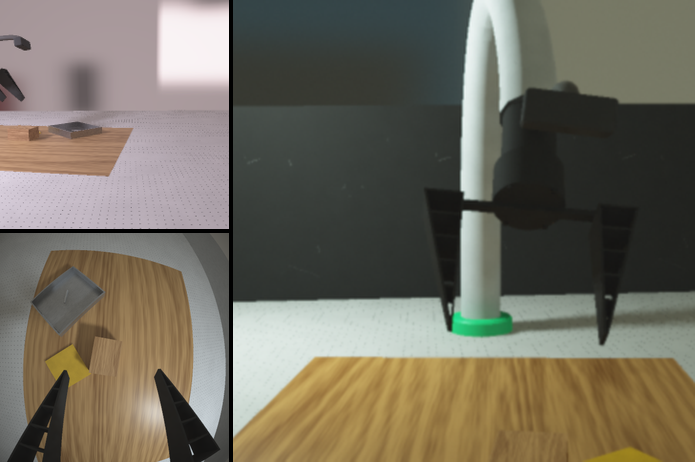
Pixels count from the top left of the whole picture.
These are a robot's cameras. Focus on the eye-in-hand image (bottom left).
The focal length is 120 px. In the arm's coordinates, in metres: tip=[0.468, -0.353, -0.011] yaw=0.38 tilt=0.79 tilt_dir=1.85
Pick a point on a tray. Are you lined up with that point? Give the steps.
Tray: pixel (74, 300)
Spot straight below the gripper: (105, 368)
Gap right in the picture ≈ -0.067 m
Gap up in the picture ≈ 0.145 m
Picture right, in the arm's axes = (cos(yaw), sin(yaw)) = (cos(0.38), sin(0.38)) = (0.929, 0.371)
Picture up, in the arm's axes = (-sin(yaw), cos(yaw)) = (-0.371, 0.929)
Move = gap right × picture right + gap up × picture up = -0.067 × (0.929, 0.371) + 0.145 × (-0.371, 0.929) = (-0.116, 0.110) m
Goal = tip + move = (0.468, -0.353) + (-0.116, 0.110) = (0.352, -0.243) m
Distance to move = √((-0.116)² + 0.110²) = 0.160 m
Lined up (within 0.02 m)? 0.160 ≥ 0.02, so no
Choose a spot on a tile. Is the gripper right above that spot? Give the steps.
Tile: pixel (69, 363)
Spot straight below the gripper: (105, 368)
Gap right in the picture ≈ -0.071 m
Gap up in the picture ≈ 0.006 m
Picture right, in the arm's axes = (cos(yaw), sin(yaw)) = (cos(0.38), sin(0.38)) = (0.929, 0.371)
Picture up, in the arm's axes = (-sin(yaw), cos(yaw)) = (-0.371, 0.929)
Move = gap right × picture right + gap up × picture up = -0.071 × (0.929, 0.371) + 0.006 × (-0.371, 0.929) = (-0.068, -0.021) m
Goal = tip + move = (0.468, -0.353) + (-0.068, -0.021) = (0.400, -0.374) m
Distance to move = √((-0.068)² + (-0.021)²) = 0.071 m
Lined up (within 0.02 m)? 0.071 ≥ 0.02, so no
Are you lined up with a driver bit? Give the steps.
Driver bit: pixel (66, 296)
Spot straight below the gripper: (105, 368)
Gap right in the picture ≈ -0.087 m
Gap up in the picture ≈ 0.151 m
Picture right, in the arm's axes = (cos(yaw), sin(yaw)) = (cos(0.38), sin(0.38)) = (0.929, 0.371)
Picture up, in the arm's axes = (-sin(yaw), cos(yaw)) = (-0.371, 0.929)
Move = gap right × picture right + gap up × picture up = -0.087 × (0.929, 0.371) + 0.151 × (-0.371, 0.929) = (-0.137, 0.108) m
Goal = tip + move = (0.468, -0.353) + (-0.137, 0.108) = (0.331, -0.245) m
Distance to move = √((-0.137)² + 0.108²) = 0.174 m
Lined up (within 0.02 m)? 0.174 ≥ 0.02, so no
